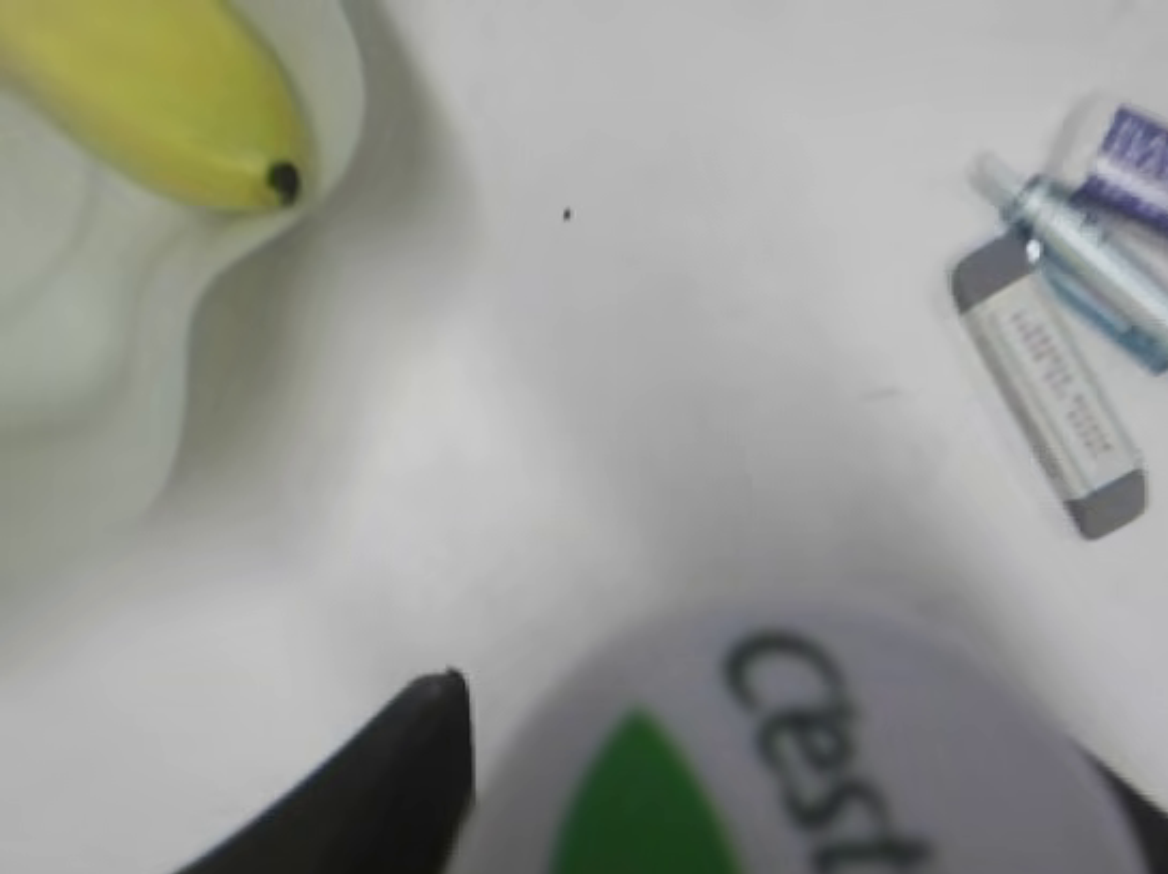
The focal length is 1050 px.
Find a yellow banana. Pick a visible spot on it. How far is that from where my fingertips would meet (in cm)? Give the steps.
Where the fingertips would meet: at (711, 783), depth ≈ 12.0 cm
Yellow banana: at (168, 86), depth ≈ 16.5 cm
Ahead = object depth - fingertip depth = 16.5 - 12.0 = 4.5 cm
Right of the fingertips ≈ -8.3 cm
Down from the fingertips ≈ -9.5 cm
Distance = sqrt(ahead^2 + right^2 + down^2) = sqrt(4.5^2 + (-8.3)^2 + (-9.5)^2) = 13.4 cm
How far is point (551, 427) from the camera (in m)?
0.219
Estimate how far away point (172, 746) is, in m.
0.214
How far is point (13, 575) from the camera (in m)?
0.213
